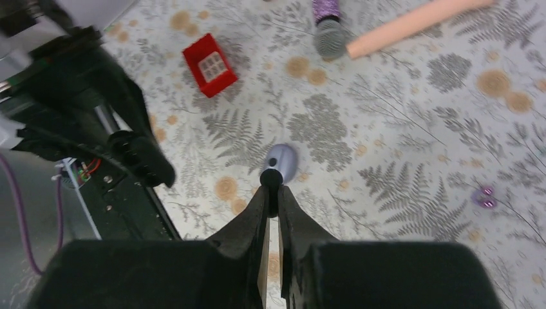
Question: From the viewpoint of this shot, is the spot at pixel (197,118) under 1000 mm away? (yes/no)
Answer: Yes

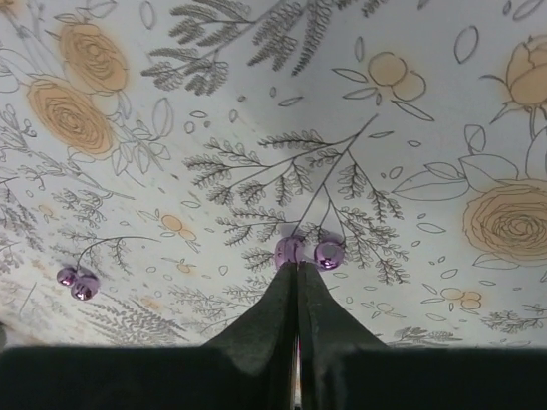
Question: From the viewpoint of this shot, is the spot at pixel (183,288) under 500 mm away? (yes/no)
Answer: Yes

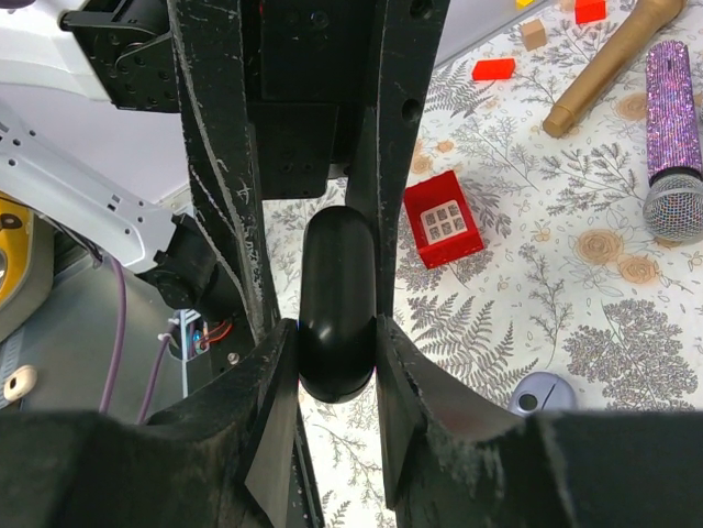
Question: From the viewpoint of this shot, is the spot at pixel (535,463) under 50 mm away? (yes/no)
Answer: Yes

